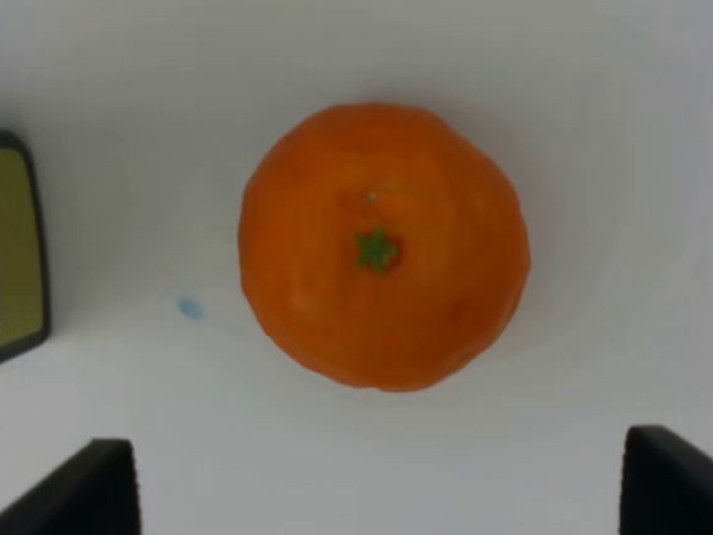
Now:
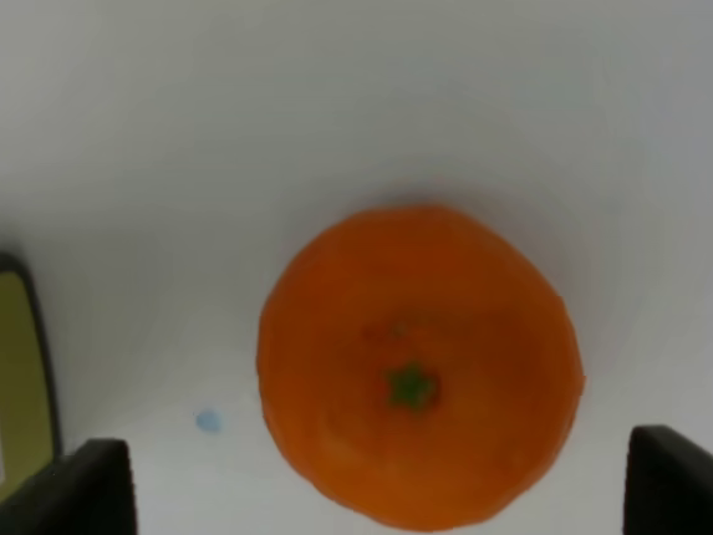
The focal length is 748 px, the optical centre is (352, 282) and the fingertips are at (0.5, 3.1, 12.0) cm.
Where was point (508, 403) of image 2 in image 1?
[462, 271]
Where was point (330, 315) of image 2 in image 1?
[307, 185]
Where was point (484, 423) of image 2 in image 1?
[440, 286]
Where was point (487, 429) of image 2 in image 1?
[442, 292]
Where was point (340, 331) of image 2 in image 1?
[316, 199]
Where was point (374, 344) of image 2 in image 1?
[346, 211]
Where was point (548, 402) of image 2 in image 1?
[497, 275]
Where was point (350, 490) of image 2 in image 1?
[318, 346]
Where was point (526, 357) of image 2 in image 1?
[481, 233]
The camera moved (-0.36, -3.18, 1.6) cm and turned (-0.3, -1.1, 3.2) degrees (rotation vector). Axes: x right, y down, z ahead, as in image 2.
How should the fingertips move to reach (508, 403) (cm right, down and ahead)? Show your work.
Match in image 1: (462, 271)
Lens distortion: small
Corrected for the turn = (462, 271) rotated by (0.3, 1.1, -3.2) degrees = (476, 261)
Shift in y = 261 − 403 = -142 px
Pixels from centre = 261 − 282 = -21 px
Depth = (focal length × move down − pixels from centre × move ahead) ÷ shift = (748 × (-3.18) − (-21) × 1.6) ÷ (-142) = (-2378.64 − (-33.6)) ÷ (-142) = -2345.04 ÷ (-142) = 16.5 cm
Right of the camera = (x − centre x) × depth ÷ focal length = (508 − 352) × 16.5 ÷ 748 = 3.4 cm
Down from the camera = (y − centre y) × depth ÷ focal length = (403 − 282) × 16.5 ÷ 748 = 2.7 cm
From the fingertips = (right, down, depth) − fingertips = (3.4, 2.7, 16.5) − (0.5, 3.1, 12.0) = (2.9, -0.4, 4.5) cm
Is that point where the fingertips would close? no
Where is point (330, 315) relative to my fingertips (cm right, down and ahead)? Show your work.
Match in image 1: (307, 185)
Lens distortion: small
Corrected for the turn = (307, 185) rotated by (0.3, 1.1, -3.2) degrees = (316, 183)
Shift in y = 183 − 315 = -132 px
Pixels from centre = 183 − 282 = -99 px
Depth = (focal length × move down − pixels from centre × move ahead) ÷ shift = (748 × (-3.18) − (-99) × 1.6) ÷ (-132) = (-2378.64 − (-158.4)) ÷ (-132) = -2220.24 ÷ (-132) = 16.8 cm
Right of the camera = (x − centre x) × depth ÷ focal length = (330 − 352) × 16.8 ÷ 748 = -0.5 cm
Down from the camera = (y − centre y) × depth ÷ focal length = (315 − 282) × 16.8 ÷ 748 = 0.7 cm
From the fingertips = (right, down, depth) − fingertips = (-0.5, 0.7, 16.8) − (0.5, 3.1, 12.0) = (-1.0, -2.4, 4.8) cm
Is that point where the fingertips would close? no
